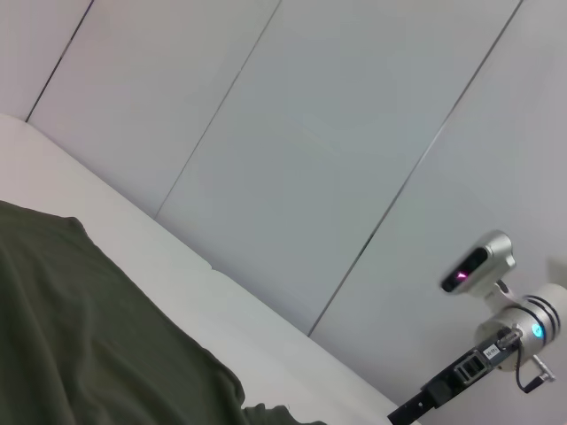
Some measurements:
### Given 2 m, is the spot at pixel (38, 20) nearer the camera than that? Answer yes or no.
Yes.

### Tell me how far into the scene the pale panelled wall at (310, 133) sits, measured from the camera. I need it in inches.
About 38 in from the camera.

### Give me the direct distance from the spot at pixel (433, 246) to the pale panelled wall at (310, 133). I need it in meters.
I'd say 0.29 m.

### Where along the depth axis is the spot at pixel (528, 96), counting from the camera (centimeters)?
Roughly 84 cm from the viewpoint.

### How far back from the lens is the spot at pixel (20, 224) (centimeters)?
Roughly 63 cm.

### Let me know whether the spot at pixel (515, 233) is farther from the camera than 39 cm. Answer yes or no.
Yes.

